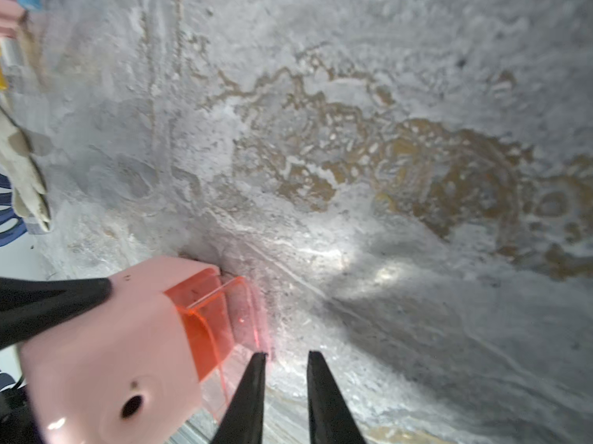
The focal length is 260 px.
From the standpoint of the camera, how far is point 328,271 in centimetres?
10.0

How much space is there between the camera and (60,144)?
0.794 ft

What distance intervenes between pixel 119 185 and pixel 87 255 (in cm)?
15.2

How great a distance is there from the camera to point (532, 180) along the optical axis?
0.061 meters

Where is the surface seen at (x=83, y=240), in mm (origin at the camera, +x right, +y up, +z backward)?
(-234, -19, -280)

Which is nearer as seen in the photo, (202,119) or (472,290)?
(472,290)

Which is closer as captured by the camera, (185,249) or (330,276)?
(330,276)

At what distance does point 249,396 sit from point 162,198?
0.125 m

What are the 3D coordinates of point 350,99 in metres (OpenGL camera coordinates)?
(0.016, 0.034, -0.079)

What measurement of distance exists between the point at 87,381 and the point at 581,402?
0.468 feet

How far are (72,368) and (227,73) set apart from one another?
0.113m

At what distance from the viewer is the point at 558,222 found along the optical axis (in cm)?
6.0

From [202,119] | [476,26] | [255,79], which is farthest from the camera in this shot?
[202,119]

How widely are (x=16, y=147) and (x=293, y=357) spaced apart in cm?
38.7

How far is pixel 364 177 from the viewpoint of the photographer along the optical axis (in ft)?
0.271

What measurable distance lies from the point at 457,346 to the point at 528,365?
16 mm

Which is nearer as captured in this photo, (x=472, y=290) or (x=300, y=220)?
(x=472, y=290)

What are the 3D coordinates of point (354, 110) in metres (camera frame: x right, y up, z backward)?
(0.017, 0.031, -0.079)

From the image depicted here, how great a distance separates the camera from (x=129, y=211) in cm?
19.1

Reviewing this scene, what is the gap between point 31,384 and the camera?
86 mm

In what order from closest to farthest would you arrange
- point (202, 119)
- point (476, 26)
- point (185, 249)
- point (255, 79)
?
point (476, 26) < point (255, 79) < point (202, 119) < point (185, 249)

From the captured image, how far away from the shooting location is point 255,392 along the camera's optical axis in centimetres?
7.4

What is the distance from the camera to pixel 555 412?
71 millimetres
